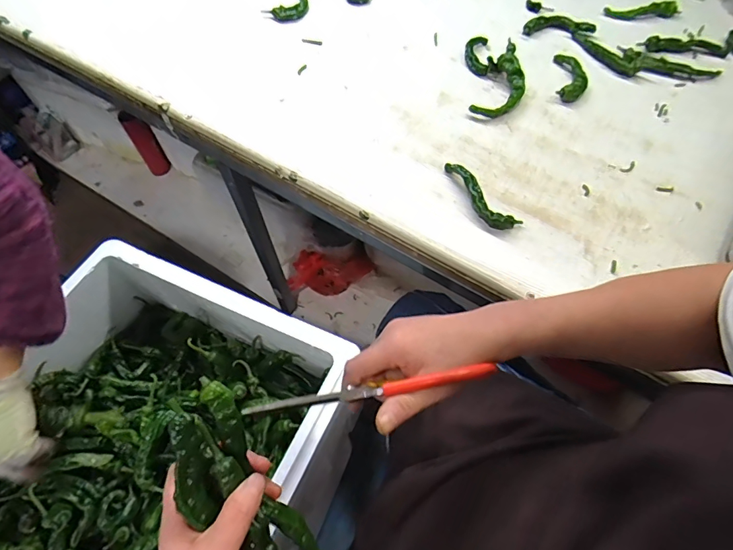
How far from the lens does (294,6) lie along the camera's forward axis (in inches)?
33.58

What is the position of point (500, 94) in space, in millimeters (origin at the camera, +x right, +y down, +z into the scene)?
(226, -304, 733)

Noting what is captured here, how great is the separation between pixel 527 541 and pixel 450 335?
15.0 centimetres

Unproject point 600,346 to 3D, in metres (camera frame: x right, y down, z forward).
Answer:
(0.203, 0.062, 0.373)

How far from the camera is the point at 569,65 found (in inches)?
30.27

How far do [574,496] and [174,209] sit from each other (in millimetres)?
1371

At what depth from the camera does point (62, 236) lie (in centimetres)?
163.5

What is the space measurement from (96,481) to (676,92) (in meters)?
1.085

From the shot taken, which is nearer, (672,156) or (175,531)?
(175,531)

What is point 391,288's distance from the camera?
122.0cm

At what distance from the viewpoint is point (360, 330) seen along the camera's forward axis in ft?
3.919

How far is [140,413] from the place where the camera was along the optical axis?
631 mm

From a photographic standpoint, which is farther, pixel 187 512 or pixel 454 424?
pixel 454 424

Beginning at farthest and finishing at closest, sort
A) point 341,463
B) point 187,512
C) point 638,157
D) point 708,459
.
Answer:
point 341,463, point 638,157, point 187,512, point 708,459

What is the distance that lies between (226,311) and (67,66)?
0.543 meters

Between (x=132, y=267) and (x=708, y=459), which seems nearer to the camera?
(x=708, y=459)

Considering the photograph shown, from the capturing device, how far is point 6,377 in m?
0.503

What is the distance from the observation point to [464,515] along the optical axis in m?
0.399

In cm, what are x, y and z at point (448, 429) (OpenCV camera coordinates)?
(10.1, 19.0, 53.3)

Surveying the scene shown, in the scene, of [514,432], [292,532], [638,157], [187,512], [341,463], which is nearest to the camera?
[187,512]

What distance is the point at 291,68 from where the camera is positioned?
0.793m

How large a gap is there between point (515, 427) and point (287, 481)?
272mm

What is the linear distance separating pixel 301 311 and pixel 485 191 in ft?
2.373
